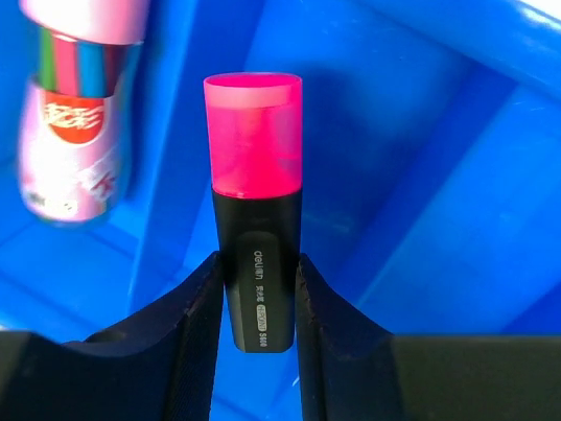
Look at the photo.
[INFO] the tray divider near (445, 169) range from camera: 166 millimetres
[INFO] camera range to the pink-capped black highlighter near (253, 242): 124 millimetres
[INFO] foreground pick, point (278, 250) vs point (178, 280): Point (278, 250)
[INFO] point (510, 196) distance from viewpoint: 163 millimetres
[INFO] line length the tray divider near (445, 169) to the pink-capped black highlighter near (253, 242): 90 millimetres
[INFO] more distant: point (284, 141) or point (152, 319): Point (284, 141)
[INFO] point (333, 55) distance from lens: 157 millimetres
